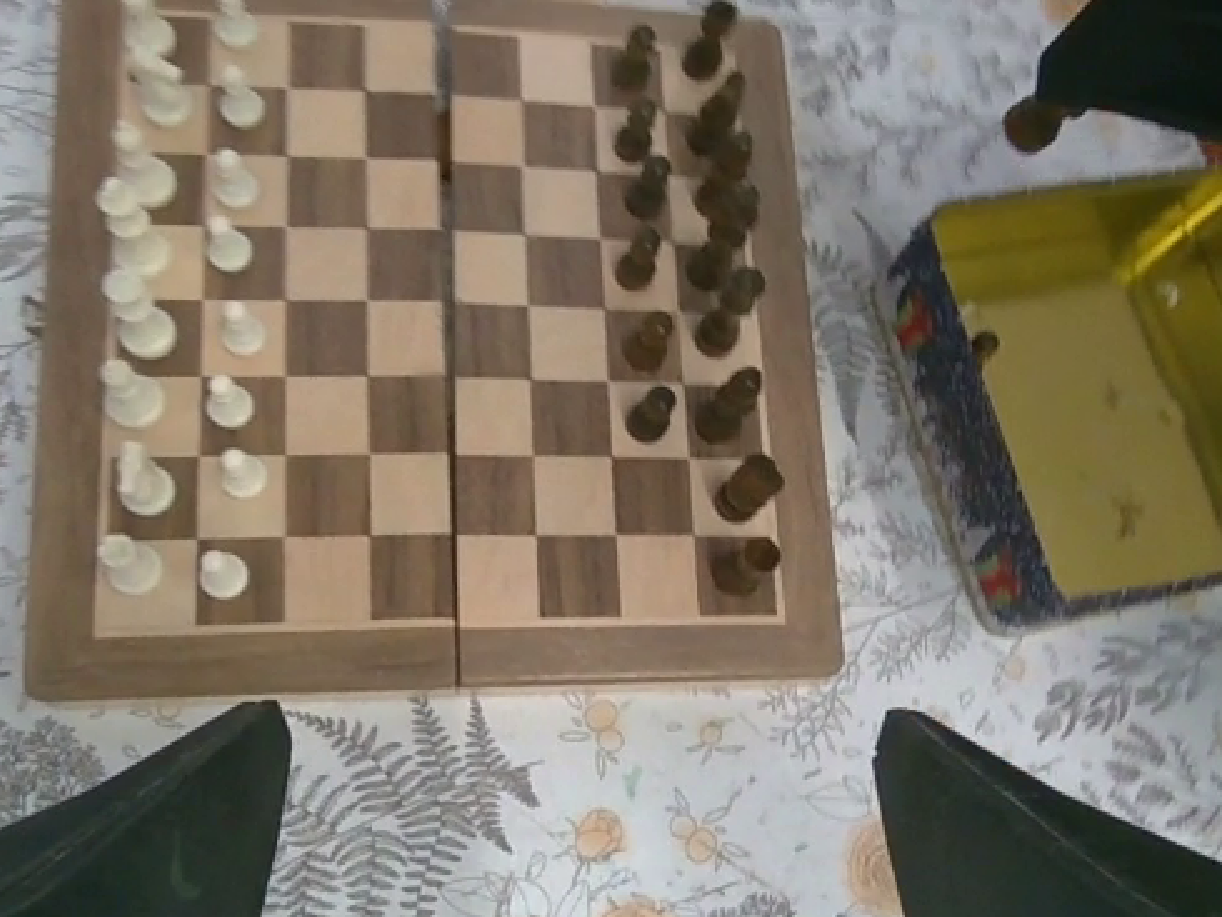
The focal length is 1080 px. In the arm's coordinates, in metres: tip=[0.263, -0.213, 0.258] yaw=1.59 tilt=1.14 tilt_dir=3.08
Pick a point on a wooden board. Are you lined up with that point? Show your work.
Wooden board: pixel (593, 608)
Spot straight below the gripper: (479, 822)
Offset right in the image ≈ 0.037 m
Offset up in the image ≈ 0.075 m
Image right, in the arm's axes = (cos(yaw), sin(yaw)) = (cos(1.59), sin(1.59)) = (-0.019, 1.000)
Image up, in the arm's axes = (-sin(yaw), cos(yaw)) = (-1.000, -0.019)
Move = offset right × image right + offset up × image up = 0.037 × (-0.019, 1.000) + 0.075 × (-1.000, -0.019) = (-0.076, 0.036) m
Goal = tip + move = (0.263, -0.213) + (-0.076, 0.036) = (0.187, -0.177) m
Distance to move = √((-0.076)² + 0.036²) = 0.084 m
Lined up (within 0.02 m)? 0.084 ≥ 0.02, so no
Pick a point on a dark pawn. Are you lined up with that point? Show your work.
Dark pawn: pixel (653, 411)
Spot straight below the gripper: (479, 822)
Offset right in the image ≈ 0.056 m
Offset up in the image ≈ 0.143 m
Image right, in the arm's axes = (cos(yaw), sin(yaw)) = (cos(1.59), sin(1.59)) = (-0.019, 1.000)
Image up, in the arm's axes = (-sin(yaw), cos(yaw)) = (-1.000, -0.019)
Move = offset right × image right + offset up × image up = 0.056 × (-0.019, 1.000) + 0.143 × (-1.000, -0.019) = (-0.144, 0.053) m
Goal = tip + move = (0.263, -0.213) + (-0.144, 0.053) = (0.119, -0.160) m
Distance to move = √((-0.144)² + 0.053²) = 0.153 m
Lined up (within 0.02 m)? 0.153 ≥ 0.02, so no
